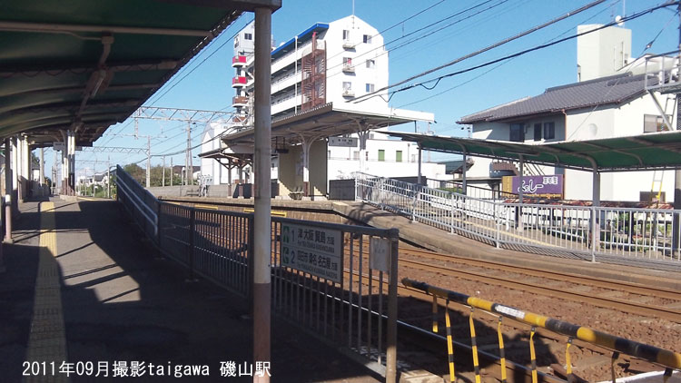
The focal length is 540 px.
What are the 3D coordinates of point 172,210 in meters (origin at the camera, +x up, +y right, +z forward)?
(-0.38, -3.38, 10.97)

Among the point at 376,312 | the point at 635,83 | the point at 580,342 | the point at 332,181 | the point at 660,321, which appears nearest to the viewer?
the point at 376,312

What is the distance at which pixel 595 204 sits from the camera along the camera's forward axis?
16312mm

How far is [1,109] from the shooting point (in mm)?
10391

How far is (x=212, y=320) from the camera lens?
6.80 m

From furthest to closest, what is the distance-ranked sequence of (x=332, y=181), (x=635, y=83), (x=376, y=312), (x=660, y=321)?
(x=635, y=83) > (x=332, y=181) > (x=660, y=321) > (x=376, y=312)

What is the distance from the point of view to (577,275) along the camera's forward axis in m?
11.8

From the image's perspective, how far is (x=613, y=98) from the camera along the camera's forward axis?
35.1 meters

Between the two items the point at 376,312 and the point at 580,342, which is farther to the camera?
the point at 580,342

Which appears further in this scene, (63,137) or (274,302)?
(63,137)

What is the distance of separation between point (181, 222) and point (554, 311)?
6.76 metres

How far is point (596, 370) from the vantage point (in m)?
5.61

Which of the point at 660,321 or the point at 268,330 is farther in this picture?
the point at 660,321

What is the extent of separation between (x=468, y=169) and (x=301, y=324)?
43.2 metres

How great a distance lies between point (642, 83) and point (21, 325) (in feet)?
123

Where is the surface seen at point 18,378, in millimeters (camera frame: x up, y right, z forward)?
(-1643, -2835, 4793)

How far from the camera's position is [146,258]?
11.5 metres

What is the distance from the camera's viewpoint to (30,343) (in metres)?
5.75

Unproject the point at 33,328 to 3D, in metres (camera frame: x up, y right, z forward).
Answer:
(-1.59, -3.57, 6.33)

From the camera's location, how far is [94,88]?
1004cm

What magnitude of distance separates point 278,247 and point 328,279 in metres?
2.03

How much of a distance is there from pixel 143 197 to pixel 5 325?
27.0ft

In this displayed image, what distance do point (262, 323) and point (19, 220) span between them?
16.3m
